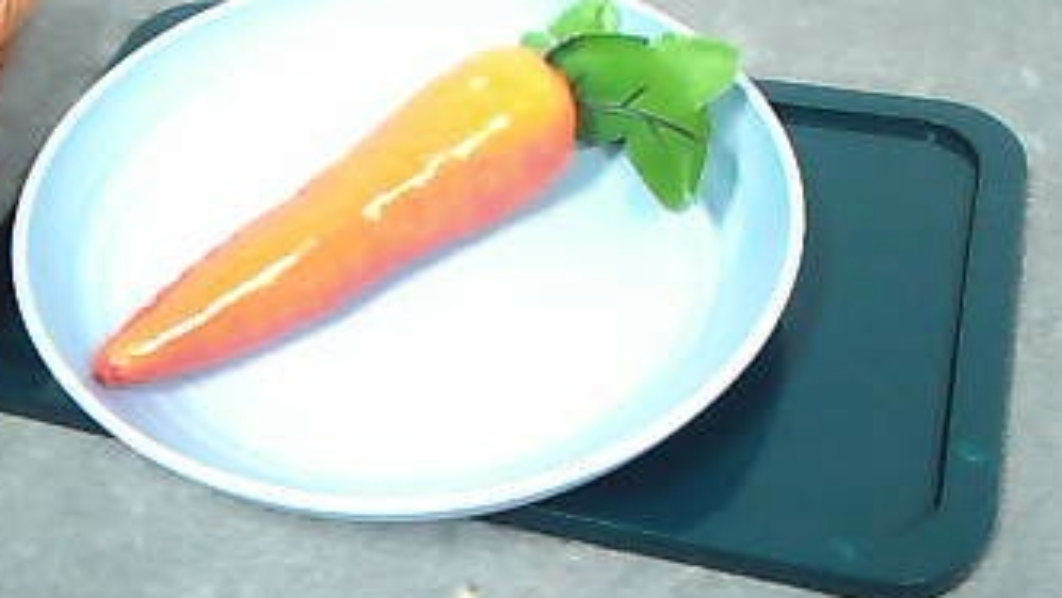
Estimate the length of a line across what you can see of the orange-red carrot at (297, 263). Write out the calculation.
True size ≈ 13.5 cm
Opposite edges: (118, 383), (568, 83)
Size in the image = √((568 - 118)² + (383 - 83)²) = 541 px
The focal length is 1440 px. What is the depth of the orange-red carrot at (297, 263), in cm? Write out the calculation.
Distance = focal length × true size / size in the image = 1440 × 13.5 / 541 = 35.9 cm
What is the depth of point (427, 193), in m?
0.357
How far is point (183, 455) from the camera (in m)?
0.312
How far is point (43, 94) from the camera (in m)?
0.444
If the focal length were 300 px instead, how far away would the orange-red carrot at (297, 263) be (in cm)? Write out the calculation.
Distance = focal length × true size / size in the image = 300 × 13.5 / 541 = 7.5 cm
